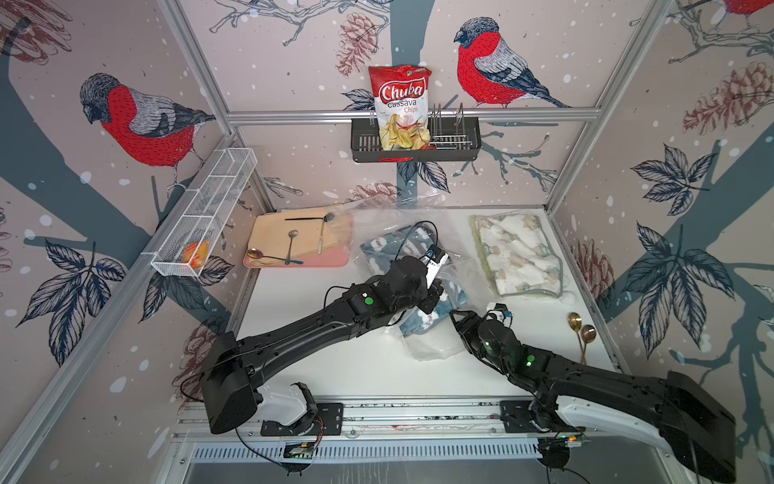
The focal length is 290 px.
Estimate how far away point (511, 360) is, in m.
0.62
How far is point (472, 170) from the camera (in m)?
1.17
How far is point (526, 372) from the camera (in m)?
0.62
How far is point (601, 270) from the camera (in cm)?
98.0
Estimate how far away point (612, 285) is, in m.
0.93
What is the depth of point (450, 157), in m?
0.93
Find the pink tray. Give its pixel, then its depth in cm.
(336, 255), 108.2 cm
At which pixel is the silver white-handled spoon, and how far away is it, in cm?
(319, 251), 108.6 cm
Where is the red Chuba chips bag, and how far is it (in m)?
(402, 101), 0.829 m
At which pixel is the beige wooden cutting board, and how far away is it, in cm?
(319, 227), 117.0 cm
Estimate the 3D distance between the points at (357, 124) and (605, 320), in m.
1.03
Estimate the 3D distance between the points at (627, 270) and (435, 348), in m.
0.61
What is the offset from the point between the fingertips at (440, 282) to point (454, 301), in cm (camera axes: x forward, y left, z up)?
12.6, -6.1, -7.9
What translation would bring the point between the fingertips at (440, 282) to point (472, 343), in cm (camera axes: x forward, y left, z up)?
-1.1, -7.7, -14.9
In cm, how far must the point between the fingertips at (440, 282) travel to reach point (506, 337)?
19.8
